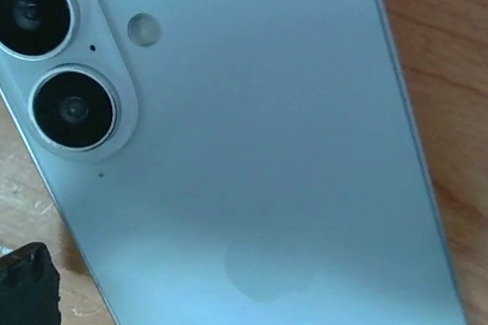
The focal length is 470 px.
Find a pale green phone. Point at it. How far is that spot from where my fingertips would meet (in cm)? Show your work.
Where the fingertips would meet: pixel (282, 268), depth ~ 9.6 cm
Pale green phone: pixel (240, 172), depth ~ 8.8 cm
Ahead = object depth - fingertip depth = 8.8 - 9.6 = -0.8 cm
Right of the fingertips ~ -0.8 cm
Down from the fingertips ~ -2.1 cm
Distance = sqrt(ahead**2 + right**2 + down**2) = sqrt((-0.8)**2 + (-0.8)**2 + (-2.1)**2) = 2.4 cm
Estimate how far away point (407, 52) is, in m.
0.091
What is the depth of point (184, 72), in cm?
8.3
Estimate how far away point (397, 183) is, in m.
0.090
